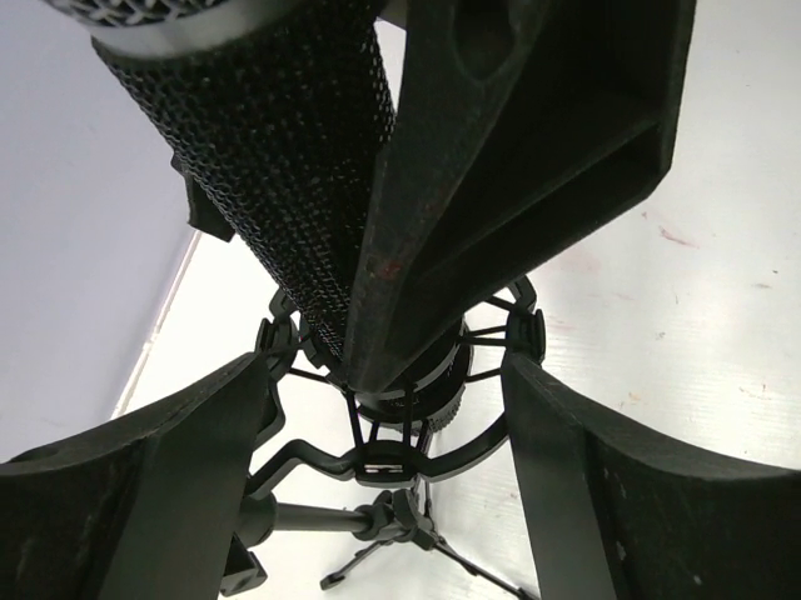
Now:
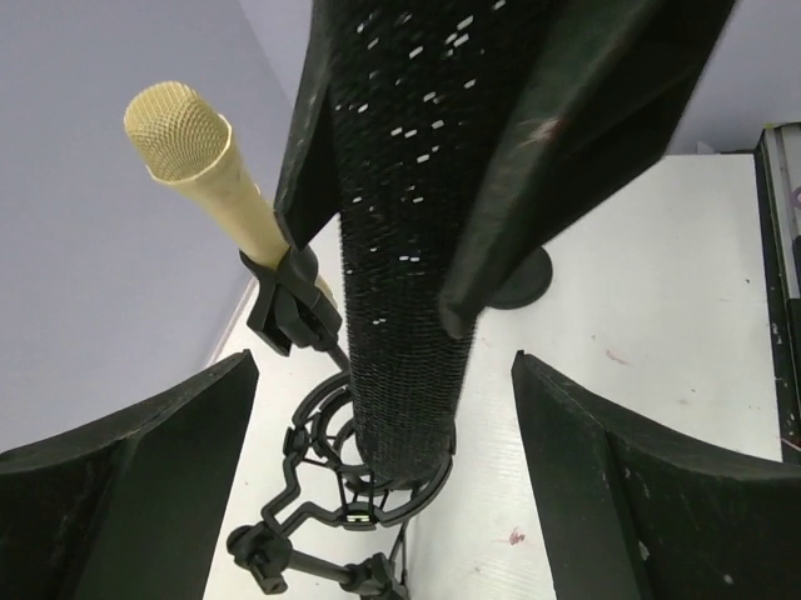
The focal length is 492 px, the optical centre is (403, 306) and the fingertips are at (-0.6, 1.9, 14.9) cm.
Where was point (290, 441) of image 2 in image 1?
[268, 339]
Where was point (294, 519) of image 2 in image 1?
[277, 466]
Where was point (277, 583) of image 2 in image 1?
[245, 577]
